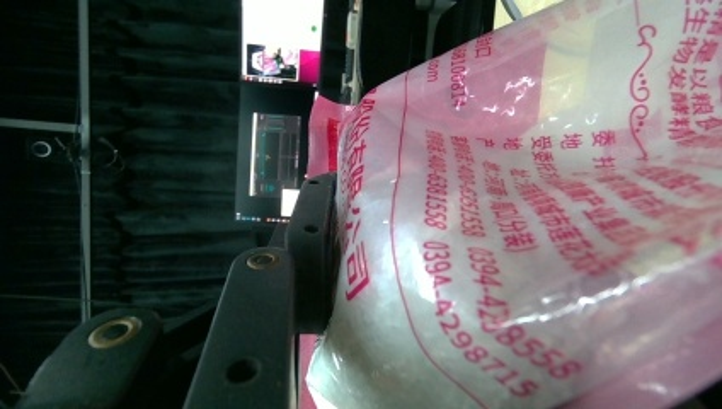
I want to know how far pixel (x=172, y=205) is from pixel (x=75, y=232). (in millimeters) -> around 659 mm
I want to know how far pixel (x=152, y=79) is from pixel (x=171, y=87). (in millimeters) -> around 120 mm
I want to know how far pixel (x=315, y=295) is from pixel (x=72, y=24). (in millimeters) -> around 2869 mm
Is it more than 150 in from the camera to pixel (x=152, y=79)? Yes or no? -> no
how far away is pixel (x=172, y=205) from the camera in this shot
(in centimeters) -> around 237.5 cm
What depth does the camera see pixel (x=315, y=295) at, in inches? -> around 3.2 in
